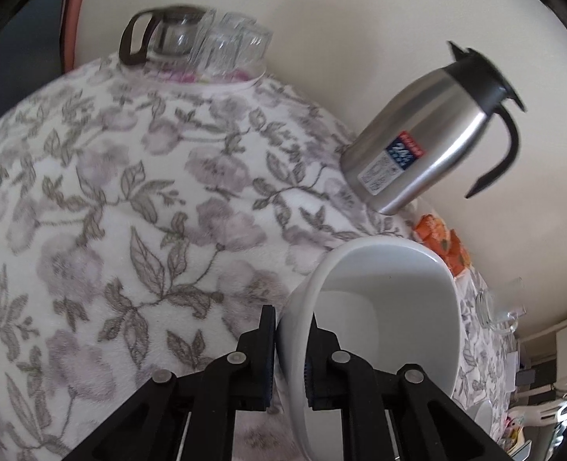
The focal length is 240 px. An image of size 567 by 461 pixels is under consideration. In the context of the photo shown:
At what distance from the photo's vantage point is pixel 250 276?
20.4 centimetres

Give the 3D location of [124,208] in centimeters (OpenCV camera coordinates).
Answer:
(-14.3, -2.2, 18.1)

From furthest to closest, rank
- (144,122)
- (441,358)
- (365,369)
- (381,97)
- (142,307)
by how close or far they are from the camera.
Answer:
(381,97), (144,122), (142,307), (441,358), (365,369)

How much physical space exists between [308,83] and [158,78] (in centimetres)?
28.1

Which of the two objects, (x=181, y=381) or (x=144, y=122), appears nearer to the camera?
(x=181, y=381)

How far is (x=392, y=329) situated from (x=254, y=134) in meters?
0.27

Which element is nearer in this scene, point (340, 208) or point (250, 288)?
point (250, 288)

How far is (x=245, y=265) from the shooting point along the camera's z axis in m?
0.21

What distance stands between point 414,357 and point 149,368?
18.6cm

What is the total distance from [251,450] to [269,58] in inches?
23.84

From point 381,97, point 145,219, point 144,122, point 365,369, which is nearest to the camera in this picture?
point 365,369

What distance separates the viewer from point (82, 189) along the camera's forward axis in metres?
0.17

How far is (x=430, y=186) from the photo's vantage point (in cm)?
28.7

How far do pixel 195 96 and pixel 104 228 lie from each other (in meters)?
0.23

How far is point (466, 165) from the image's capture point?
1.163ft

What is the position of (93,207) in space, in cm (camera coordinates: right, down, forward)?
(-17.3, -2.5, 16.8)

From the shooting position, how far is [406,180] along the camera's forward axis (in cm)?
27.4

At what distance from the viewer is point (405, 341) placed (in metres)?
0.13

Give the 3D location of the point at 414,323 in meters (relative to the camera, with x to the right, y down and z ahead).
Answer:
(0.083, 0.058, 0.128)

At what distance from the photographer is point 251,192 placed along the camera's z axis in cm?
24.8

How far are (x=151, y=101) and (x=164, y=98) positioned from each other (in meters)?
0.02

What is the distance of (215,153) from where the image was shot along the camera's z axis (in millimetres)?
255
